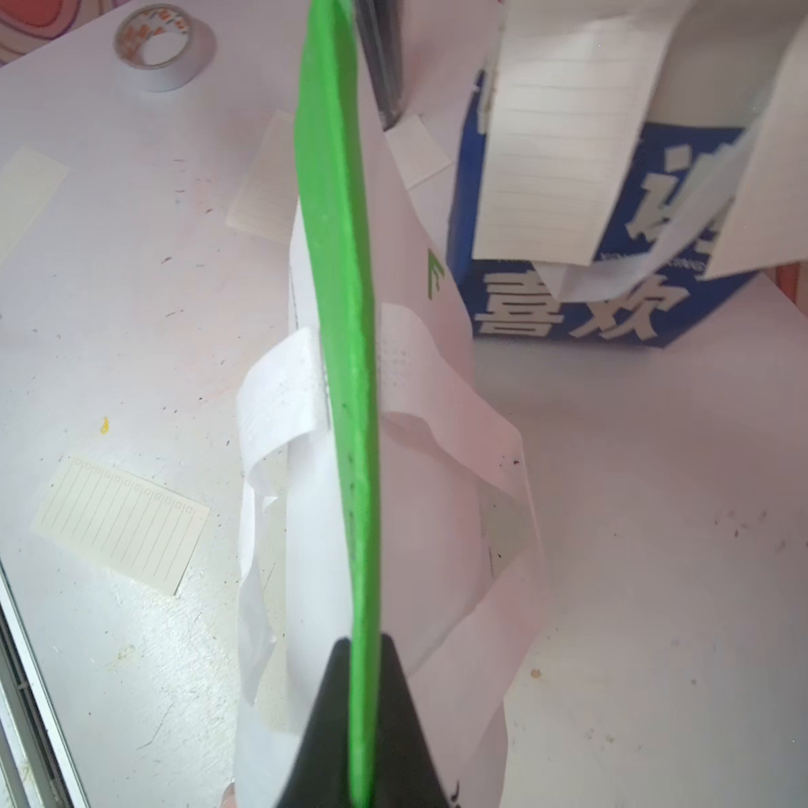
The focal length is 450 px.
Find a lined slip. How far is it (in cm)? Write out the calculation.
Location: (109, 514)
Endpoints: (49, 490), (191, 552)
Size in pixels = √((191 - 49)² + (552 - 490)²) = 155 px
Actual size ≈ 13.7 cm
Distance from the camera = focal length × actual size / size in pixels = 450 × 13.7 / 155 = 39.8 cm
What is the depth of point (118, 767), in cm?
33.5
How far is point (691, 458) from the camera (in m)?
0.39
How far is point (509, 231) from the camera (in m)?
0.28
